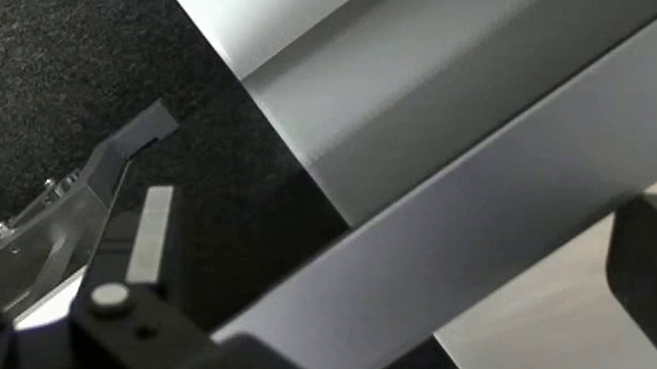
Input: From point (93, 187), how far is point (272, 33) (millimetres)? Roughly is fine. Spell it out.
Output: six hundred eighty-three millimetres
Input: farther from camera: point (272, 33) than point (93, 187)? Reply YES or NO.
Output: NO
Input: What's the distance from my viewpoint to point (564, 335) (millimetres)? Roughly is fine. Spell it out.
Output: four hundred sixty-eight millimetres
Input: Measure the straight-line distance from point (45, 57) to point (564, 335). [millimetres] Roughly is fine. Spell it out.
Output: one thousand forty-eight millimetres
